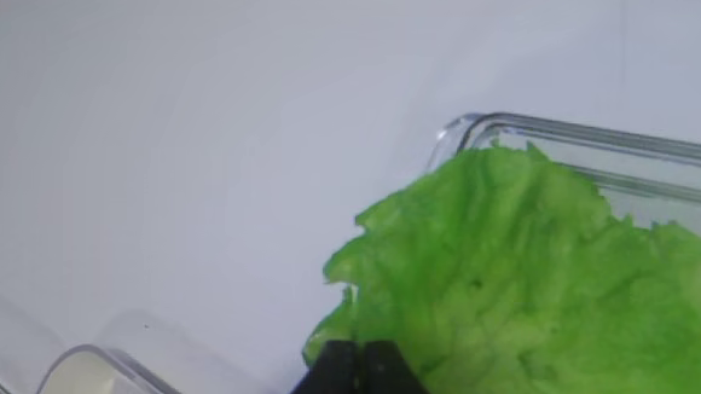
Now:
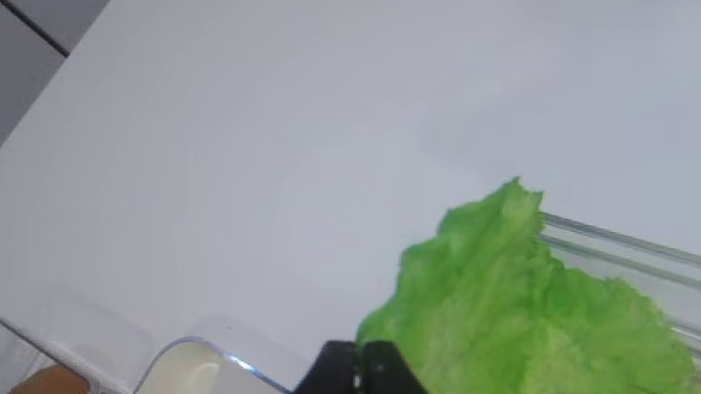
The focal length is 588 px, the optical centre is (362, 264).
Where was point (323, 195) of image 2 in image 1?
[254, 139]
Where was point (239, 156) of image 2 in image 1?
[159, 101]
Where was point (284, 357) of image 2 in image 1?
[209, 364]
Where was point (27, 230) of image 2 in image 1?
out of view
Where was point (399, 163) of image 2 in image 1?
[348, 83]
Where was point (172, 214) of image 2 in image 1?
[87, 184]
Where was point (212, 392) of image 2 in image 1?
out of view
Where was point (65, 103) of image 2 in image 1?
out of view
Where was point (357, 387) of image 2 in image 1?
on the gripper
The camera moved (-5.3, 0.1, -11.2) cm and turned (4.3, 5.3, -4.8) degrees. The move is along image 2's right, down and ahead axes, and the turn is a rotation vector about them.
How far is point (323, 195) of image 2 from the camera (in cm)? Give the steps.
In image 1: (254, 139)
Lens distortion: small
With the camera's turn undone = (254, 139) rotated by (-4.3, -5.3, 4.8) degrees = (208, 171)
Disparity in x = 208 - 323 = -115 px
Pixels from centre = 208 - 362 = -154 px
Depth = (focal length * move right - pixels from centre * move ahead) / disparity = (588 * (-5.3) - (-154) * (-11.2)) / (-115) = (-3116.4 - 1724.8) / (-115) = -4841.2 / (-115) = 42.1 cm
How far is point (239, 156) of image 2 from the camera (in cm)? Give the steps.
In image 1: (159, 101)
Lens distortion: small
With the camera's turn undone = (159, 101) rotated by (-4.3, -5.3, 4.8) degrees = (114, 124)
Disparity in x = 114 - 239 = -125 px
Pixels from centre = 114 - 362 = -248 px
Depth = (focal length * move right - pixels from centre * move ahead) / disparity = (588 * (-5.3) - (-248) * (-11.2)) / (-125) = (-3116.4 - 2777.6) / (-125) = -5894 / (-125) = 47.2 cm
